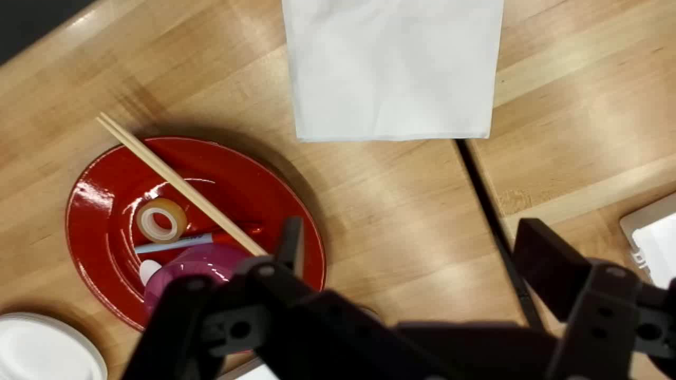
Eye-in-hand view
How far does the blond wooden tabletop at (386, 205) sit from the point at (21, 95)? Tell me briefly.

About 0.344 m, straight-line.

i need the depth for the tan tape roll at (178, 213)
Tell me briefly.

0.378 m, roughly.

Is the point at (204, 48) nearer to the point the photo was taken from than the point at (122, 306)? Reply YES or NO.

YES.

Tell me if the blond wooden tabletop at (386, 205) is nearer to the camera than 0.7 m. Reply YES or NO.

YES.

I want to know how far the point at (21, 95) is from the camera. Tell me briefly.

0.347 m or so.

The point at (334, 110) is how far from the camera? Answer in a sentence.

The depth is 0.332 m.

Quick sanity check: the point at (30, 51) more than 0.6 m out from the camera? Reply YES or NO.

NO.

